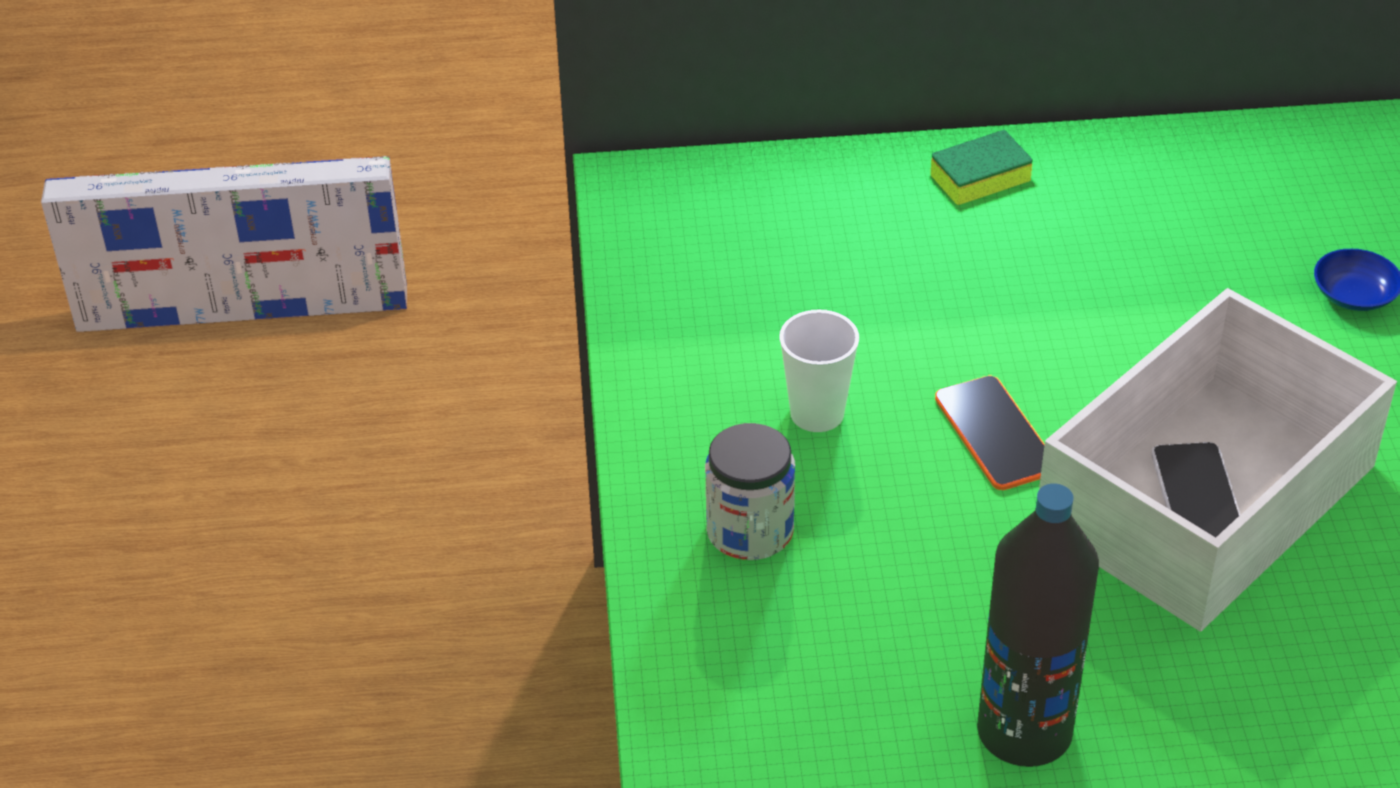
In this picture, how far from the camera is the sponge seen at (981, 167)? Measure in m.
Roughly 2.70 m.
Let me know the depth of the bottle seen at (1037, 633). Measure in m.
Roughly 2.01 m.
Is distance camera to the jar seen at (750, 491) smaller than 0.9 m? Return a boolean.
False
Determine whether the spot at (1221, 336) is located at a distance greater than 6 m from the camera. Return a boolean.
False
